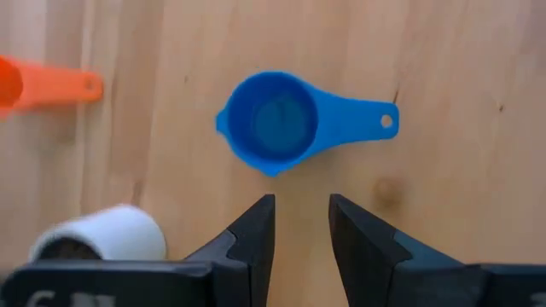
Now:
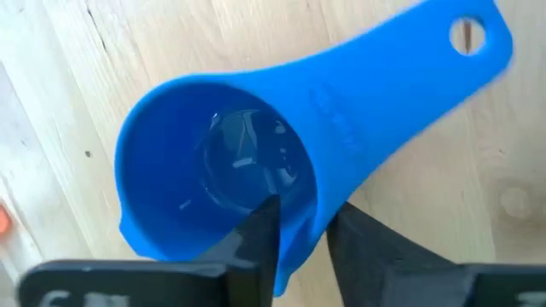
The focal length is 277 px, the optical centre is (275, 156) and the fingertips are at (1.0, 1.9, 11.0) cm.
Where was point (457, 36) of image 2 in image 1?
[384, 119]
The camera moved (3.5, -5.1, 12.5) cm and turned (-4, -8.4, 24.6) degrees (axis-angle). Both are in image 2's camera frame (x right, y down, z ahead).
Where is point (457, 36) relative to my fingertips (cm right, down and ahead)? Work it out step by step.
Same point in image 1: (384, 119)
Lens distortion: small
With the camera's turn undone = (384, 119) rotated by (4, 8.4, -24.6) degrees = (403, 42)
Shift in x = 403 − 457 = -54 px
Pixels from centre = 403 − 275 = 128 px
Depth = (focal length × move right − pixels from centre × move ahead) / shift = (277 × 3.5 − 128 × 12.5) / (-54) = (969.5 − 1600) / (-54) = -630.5 / (-54) = 11.7 cm
Right of the camera = (x − centre x) × depth / focal length = (457 − 275) × 11.7 / 277 = 7.7 cm
Down from the camera = (y − centre y) × depth / focal length = (36 − 156) × 11.7 / 277 = -5.1 cm
Offset = (right, down, depth) − fingertips = (7.7, -5.1, 11.7) − (1.0, 1.9, 11.0) = (6.7, -7.0, 0.7) cm
Between the fingers? no
